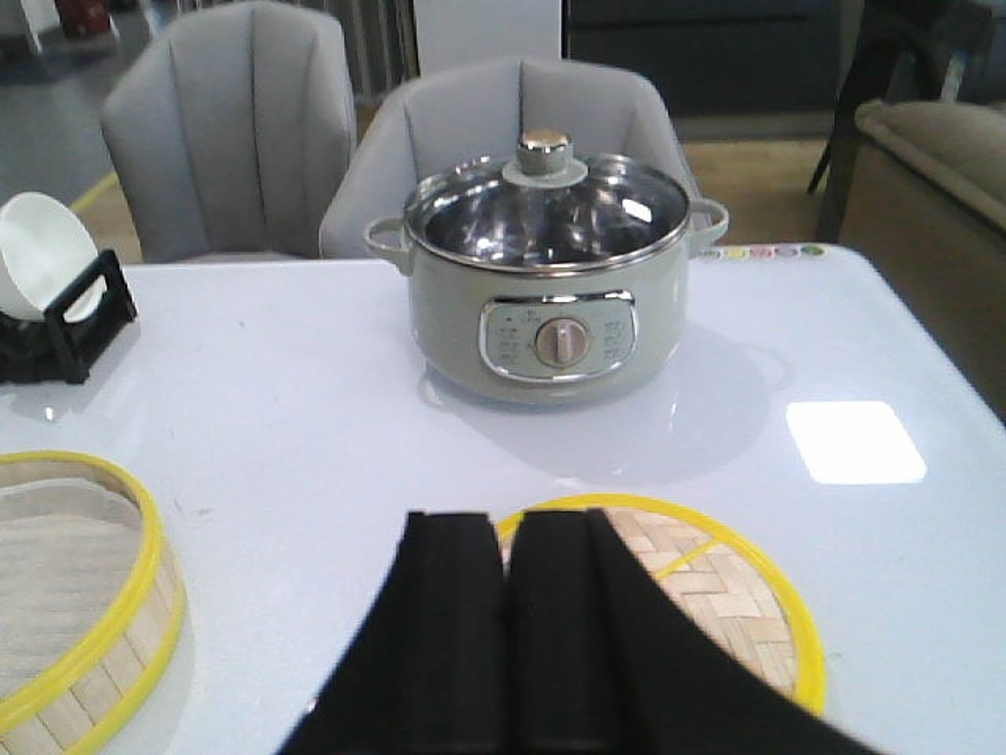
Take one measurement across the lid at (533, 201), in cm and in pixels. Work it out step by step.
Actual span ≈ 23.2 cm
Endpoints: (412, 194), (688, 211)
Apparent span = √((688 - 412)² + (211 - 194)²) = 277 px
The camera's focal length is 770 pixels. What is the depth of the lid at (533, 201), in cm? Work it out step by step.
Distance = focal length · actual span / apparent span = 770 · 23.2 / 277 = 64.5 cm
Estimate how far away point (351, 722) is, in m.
0.071
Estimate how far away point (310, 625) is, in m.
0.484
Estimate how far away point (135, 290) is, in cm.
84.7
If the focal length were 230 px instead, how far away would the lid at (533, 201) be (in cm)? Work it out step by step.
Distance = focal length · actual span / apparent span = 230 · 23.2 / 277 = 19.3 cm
